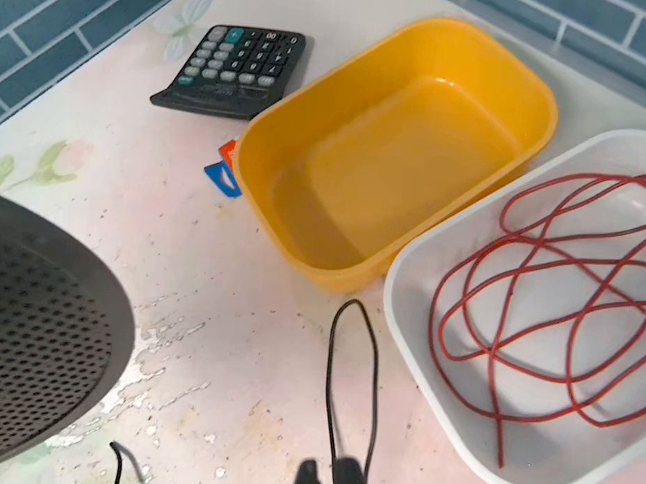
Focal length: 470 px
How far into the scene is the point at column 281, row 310, counting from the camera? Tell me briefly.
Answer:
About 39.3 cm from the camera.
How far is the point at column 281, row 310 from the point at column 473, row 127? Tell me briefly.
Answer:
23.6 cm
What distance is the point at column 435, row 207 from the camera at? Tell me briefly.
Answer:
I'd estimate 40.6 cm.
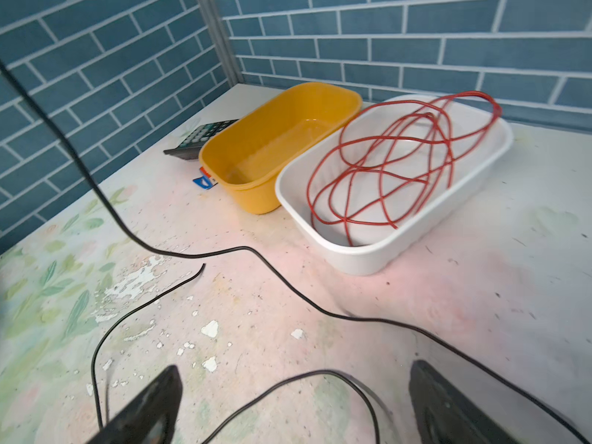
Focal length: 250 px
How far into the scene is the point at column 359, row 128, counting from the camera? Tell me briefly.
Answer:
About 34.9 cm from the camera.
How far is the point at column 359, row 128 from the point at column 479, row 16? Tell me briefly.
Answer:
21.2 cm
What distance is the point at column 402, row 217 from the camera at? Tell me briefly.
Answer:
I'd estimate 29.9 cm.
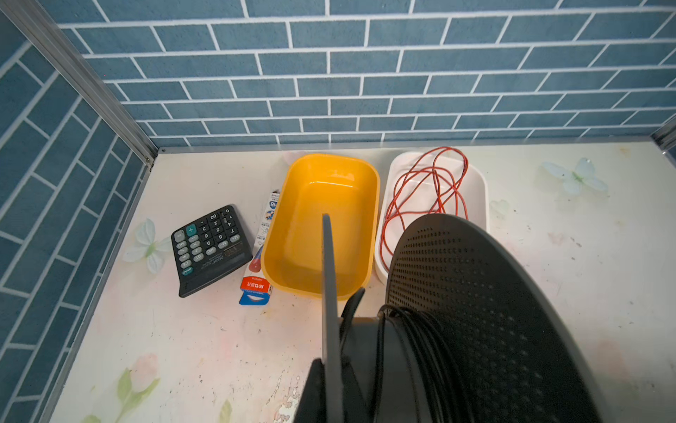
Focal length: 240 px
How far into the scene is the point at column 449, row 299, counting from the camera? Tell me briefly.
Answer:
About 11.4 cm from the camera.
How far is the point at column 62, row 187 from the point at column 353, row 196? Tell me briefly.
Answer:
50.2 cm
What distance is the point at column 353, row 196 from the camera at? Tell me briefly.
Answer:
I'd estimate 46.7 cm.
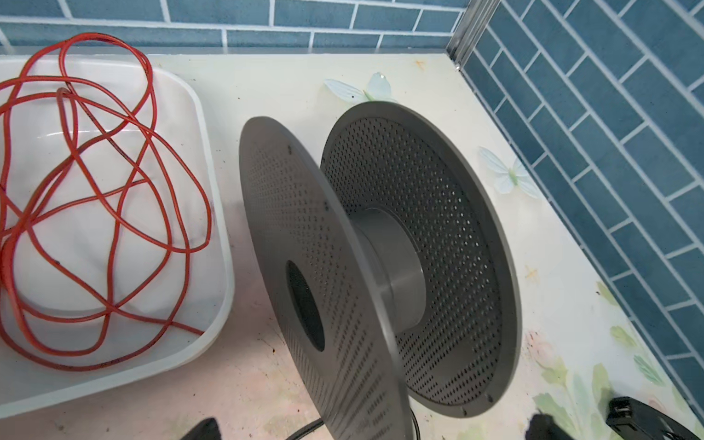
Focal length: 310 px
How far into the scene is the point at column 656, row 289, counting from the camera? Tell me briefly.
Answer:
About 41.2 cm from the camera.
How far is the point at column 549, row 311 from the point at column 656, row 289? Tell me briefly.
Answer:
20.2 cm
What distance is the point at column 275, row 39 from the camera at? Tell me briefly.
Answer:
I'd estimate 48.0 cm.
